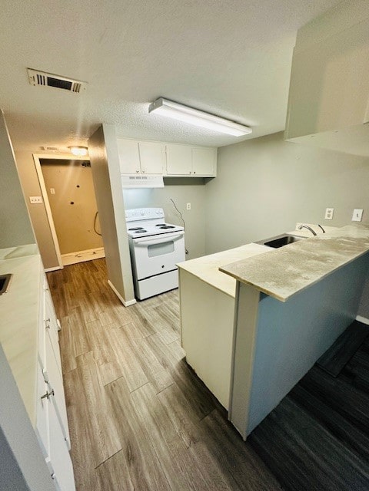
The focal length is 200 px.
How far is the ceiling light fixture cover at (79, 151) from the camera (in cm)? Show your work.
Opposite edges: (69, 151), (88, 151)
Actual span ≈ 27.5 cm
Span in the image = 88 − 69 = 19 px
Depth = focal length × actual span ÷ span in the image = 200 × 27.5 ÷ 19 = 289.5 cm
